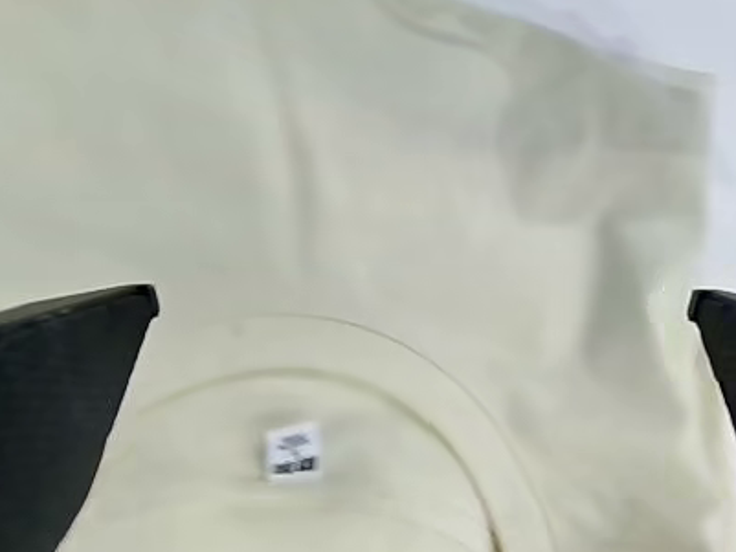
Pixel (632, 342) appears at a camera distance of 21 cm.
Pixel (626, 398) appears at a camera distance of 21 cm.
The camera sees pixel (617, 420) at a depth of 20 cm.
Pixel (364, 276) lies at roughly 19 cm from the camera.
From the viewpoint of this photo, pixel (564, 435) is 20 cm away.
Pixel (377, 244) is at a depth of 20 cm.
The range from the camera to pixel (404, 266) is 20 cm.
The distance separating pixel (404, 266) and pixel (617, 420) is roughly 10 cm.
